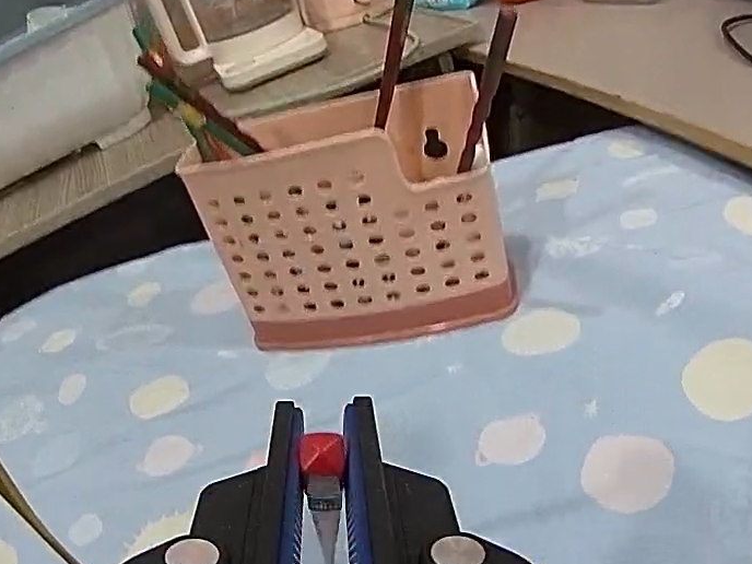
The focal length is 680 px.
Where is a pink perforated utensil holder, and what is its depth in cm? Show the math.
Pixel: (349, 235)
Edge pixels: (218, 251), (495, 192)
Size in pixels = √((495 - 218)² + (251 - 192)²) = 283 px
Physical size ≈ 17.9 cm
Distance from the camera = focal length × physical size / size in pixels = 680 × 17.9 / 283 = 43.0 cm
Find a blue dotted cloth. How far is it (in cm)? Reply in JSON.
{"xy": [718, 402], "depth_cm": 30.5}
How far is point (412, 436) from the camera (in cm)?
36.4
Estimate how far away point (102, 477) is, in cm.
41.0
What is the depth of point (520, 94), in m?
0.854
